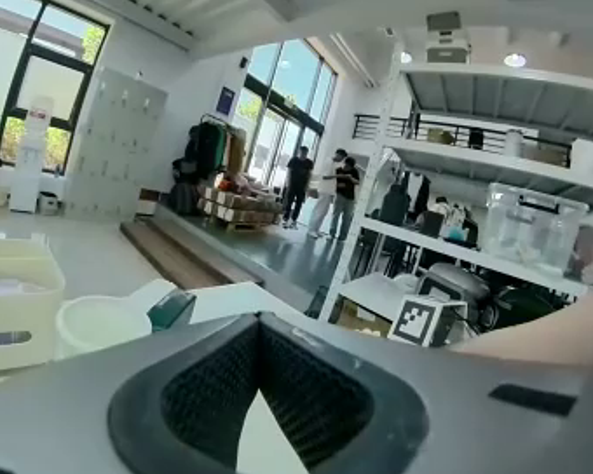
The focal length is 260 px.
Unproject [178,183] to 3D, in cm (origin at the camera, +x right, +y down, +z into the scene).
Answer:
(-163.1, -71.3, 336.0)

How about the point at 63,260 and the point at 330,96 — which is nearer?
the point at 63,260

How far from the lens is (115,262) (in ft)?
6.462

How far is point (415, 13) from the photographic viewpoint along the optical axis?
1532 mm

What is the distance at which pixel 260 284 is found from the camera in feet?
7.557

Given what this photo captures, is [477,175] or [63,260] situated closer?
[477,175]

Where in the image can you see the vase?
(103, 323)

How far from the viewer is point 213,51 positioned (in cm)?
281.2

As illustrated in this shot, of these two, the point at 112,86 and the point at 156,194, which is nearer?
the point at 112,86

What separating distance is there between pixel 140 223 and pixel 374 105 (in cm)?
674.4

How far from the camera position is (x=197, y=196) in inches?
134.76

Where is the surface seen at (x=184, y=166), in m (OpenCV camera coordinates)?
(-1.558, -0.961, 3.337)

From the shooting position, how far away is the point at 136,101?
7.997ft

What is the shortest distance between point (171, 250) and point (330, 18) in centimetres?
271.3

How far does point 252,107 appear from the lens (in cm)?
460.0

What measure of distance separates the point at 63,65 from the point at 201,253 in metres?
2.976

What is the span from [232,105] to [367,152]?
4.323 m

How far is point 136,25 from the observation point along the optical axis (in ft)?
7.637
